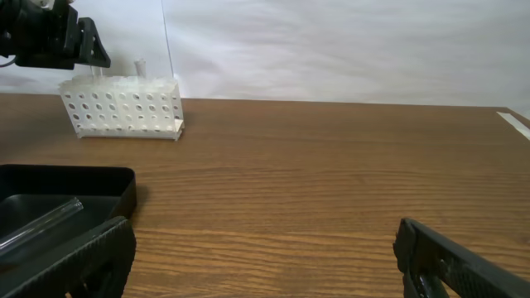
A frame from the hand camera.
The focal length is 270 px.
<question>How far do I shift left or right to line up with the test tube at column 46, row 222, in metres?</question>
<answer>left by 0.252 m</answer>
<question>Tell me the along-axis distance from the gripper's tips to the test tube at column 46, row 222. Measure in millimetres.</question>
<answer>121 mm</answer>
